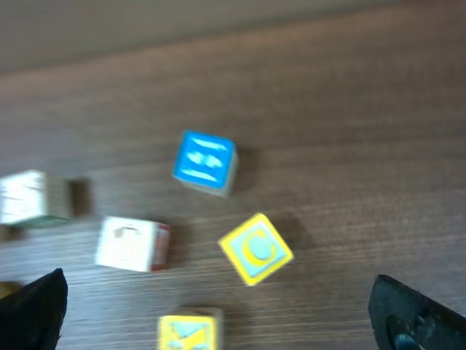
Operator: Does nudging the wooden cube @ x=134, y=241 toward the right edge of the picture mean closing in on the yellow cube @ x=254, y=247 sideways?
Robot: yes
Operator: Splitting the picture with one vertical line so the blue cube @ x=207, y=159 and the wooden cube @ x=134, y=241 land on different sides, which side gets the wooden cube @ x=134, y=241: right or left?
Robot: left
